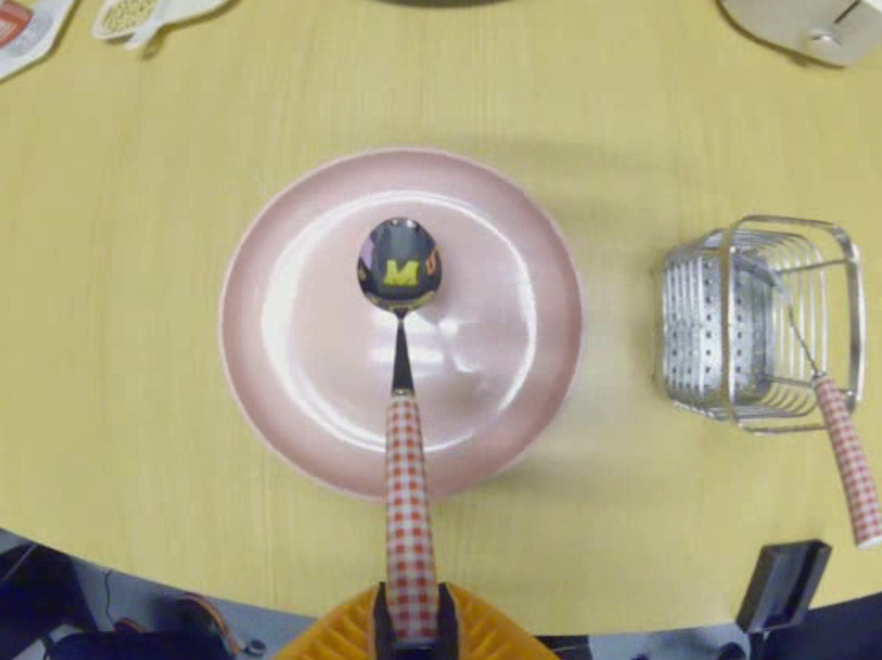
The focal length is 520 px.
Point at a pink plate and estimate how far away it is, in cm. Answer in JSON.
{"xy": [291, 408], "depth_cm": 29.3}
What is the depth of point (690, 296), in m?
0.236
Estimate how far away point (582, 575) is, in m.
0.295
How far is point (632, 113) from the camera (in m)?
0.270
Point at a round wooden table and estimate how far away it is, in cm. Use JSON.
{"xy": [84, 265], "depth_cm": 30.8}
